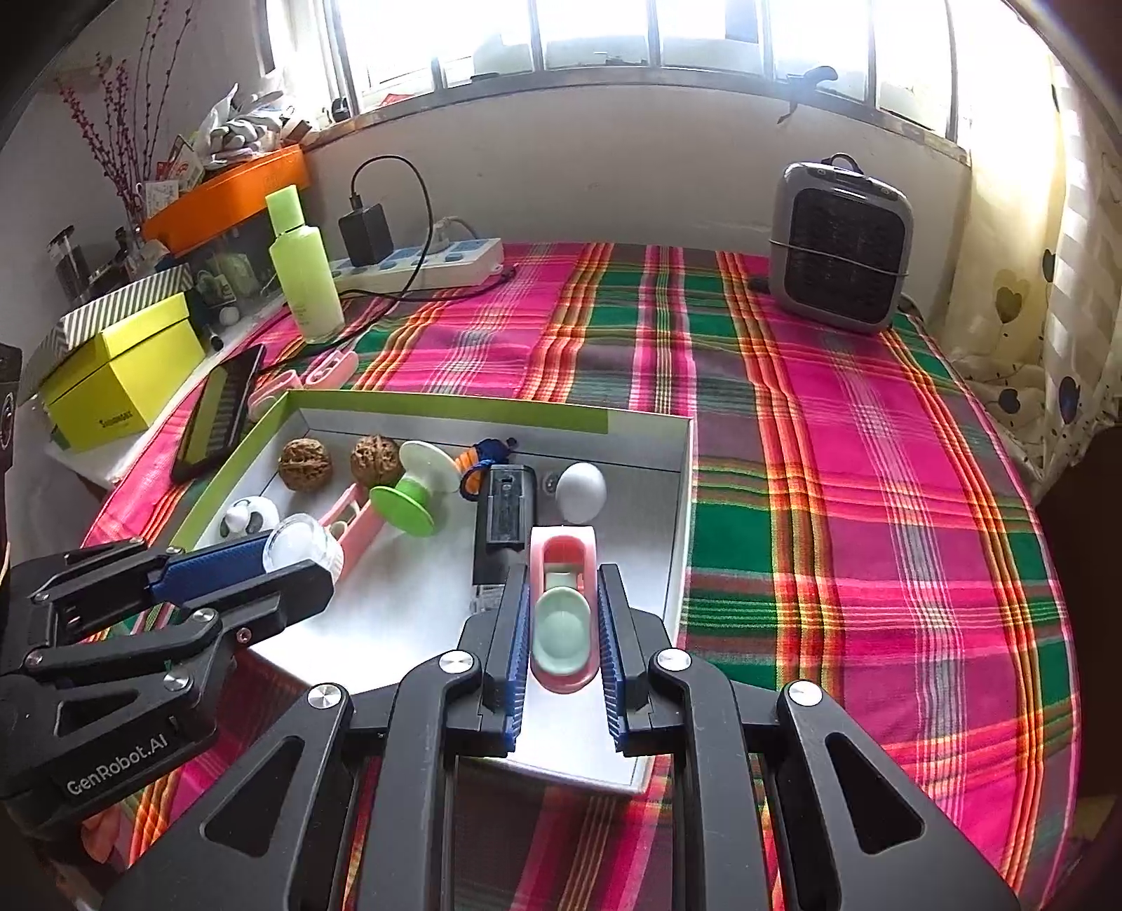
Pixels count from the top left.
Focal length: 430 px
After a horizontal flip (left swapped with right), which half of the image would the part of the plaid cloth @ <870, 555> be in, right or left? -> left
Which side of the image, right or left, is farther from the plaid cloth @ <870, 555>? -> left
